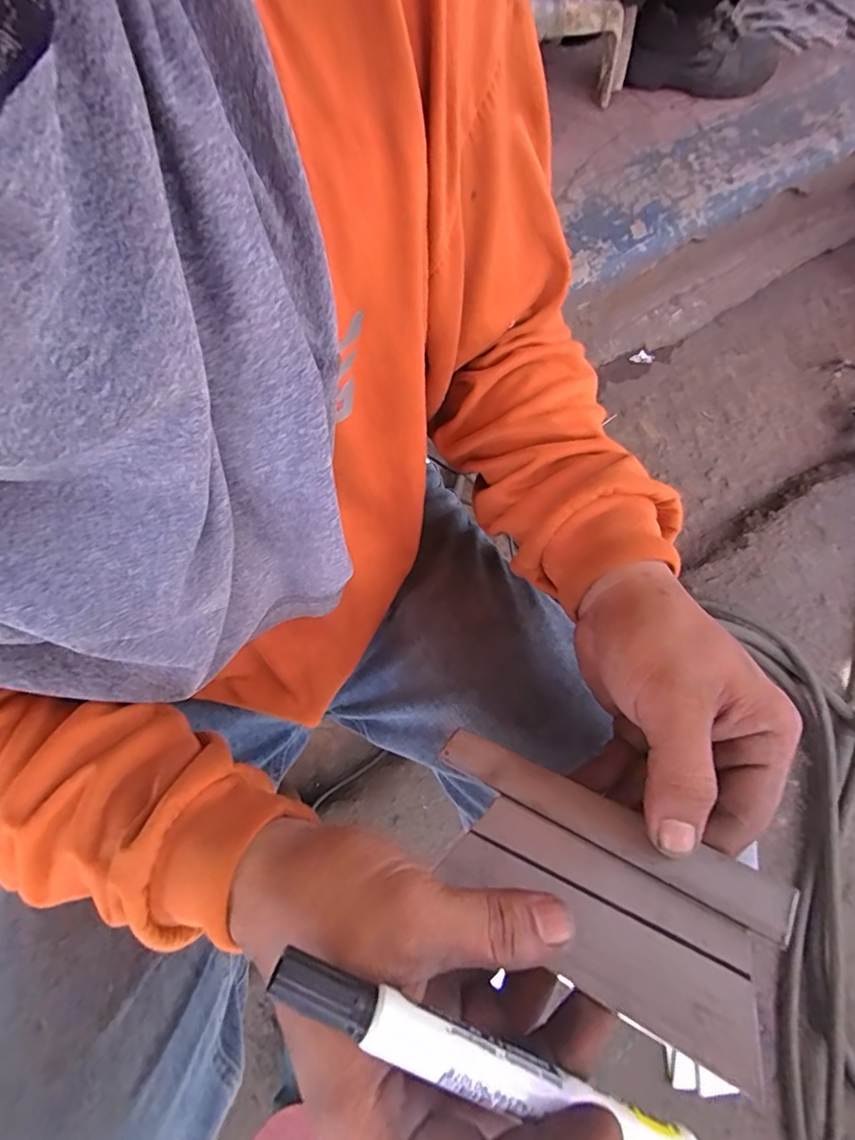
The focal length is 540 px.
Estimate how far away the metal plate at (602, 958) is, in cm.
18.9
